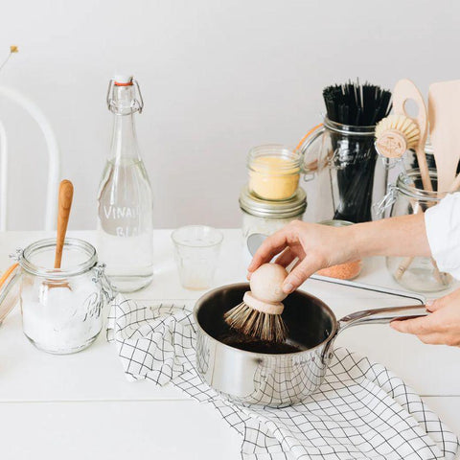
Q: What is the true 3D distance from the wooden utensil @ (x=421, y=120) to point (x=168, y=311)?
A. 0.44 m
B. 0.79 m
A: A. 0.44 m
Q: Does the glass jar with black straws @ (x=347, y=153) lie beyond 1 m of the camera?
A. No
B. Yes
A: B. Yes
Q: how far away is the wooden utensil @ (x=421, y=120) from the camera in this shot
A. 2.21 m
B. 1.46 m
A: B. 1.46 m
Q: How far does the glass bottle lie from the point of view of this shot?
A. 0.70 m
B. 1.44 m
A: B. 1.44 m
Q: How far back is point (x=423, y=283) relative to the stainless steel saucepan @ (x=276, y=361), as seen by the camera?
A. 0.12 m
B. 0.35 m
C. 0.20 m
A: B. 0.35 m
